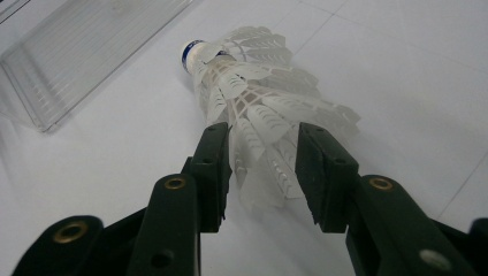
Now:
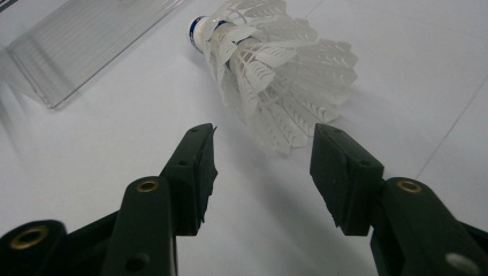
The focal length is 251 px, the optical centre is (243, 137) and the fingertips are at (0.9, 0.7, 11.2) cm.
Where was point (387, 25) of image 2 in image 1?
[397, 57]
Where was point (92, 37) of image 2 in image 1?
[85, 50]
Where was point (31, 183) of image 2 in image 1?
[24, 215]
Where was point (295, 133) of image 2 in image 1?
[290, 182]
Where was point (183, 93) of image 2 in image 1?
[175, 123]
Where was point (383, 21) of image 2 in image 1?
[393, 51]
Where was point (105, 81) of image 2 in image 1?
[97, 103]
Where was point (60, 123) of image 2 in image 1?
[52, 148]
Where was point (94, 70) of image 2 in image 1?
[86, 90]
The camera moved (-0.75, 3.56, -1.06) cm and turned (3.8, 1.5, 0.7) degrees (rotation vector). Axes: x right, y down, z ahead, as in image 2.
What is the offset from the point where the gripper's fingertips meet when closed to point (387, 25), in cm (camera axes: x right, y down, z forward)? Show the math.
Same point in image 1: (397, 57)
Lens distortion: small
Without the rotation = (397, 57) rotated by (-3.8, -1.5, -0.7) degrees = (384, 74)
Disparity in y = 74 - 25 = 49 px
Pixels from centre = 74 - 137 = -63 px
Depth = (focal length * move down - pixels from centre * move ahead) / disparity = (251 * 3.56 - (-63) * (-1.06)) / 49 = (893.56 - 66.78) / 49 = 826.78 / 49 = 16.9 cm
Right of the camera = (x - centre x) * depth / focal length = (387 - 243) * 16.9 / 251 = 9.7 cm
Down from the camera = (y - centre y) * depth / focal length = (25 - 137) * 16.9 / 251 = -7.5 cm
Offset = (right, down, depth) - fingertips = (9.7, -7.5, 16.9) - (0.9, 0.7, 11.2) = (8.8, -8.2, 5.7) cm
Between the fingers? no
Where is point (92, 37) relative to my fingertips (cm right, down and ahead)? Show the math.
Same point in image 1: (85, 50)
Lens distortion: small
Without the rotation = (85, 50) rotated by (-3.8, -1.5, -0.7) degrees = (78, 69)
Disparity in y = 69 - 37 = 32 px
Pixels from centre = 69 - 137 = -68 px
Depth = (focal length * move down - pixels from centre * move ahead) / disparity = (251 * 3.56 - (-68) * (-1.06)) / 32 = (893.56 - 72.08) / 32 = 821.48 / 32 = 25.7 cm
Right of the camera ≈ -15.6 cm
Down from the camera ≈ -10.4 cm
Offset = (right, down, depth) - fingertips = (-15.6, -10.4, 25.7) - (0.9, 0.7, 11.2) = (-16.5, -11.1, 14.5) cm
Between the fingers? no
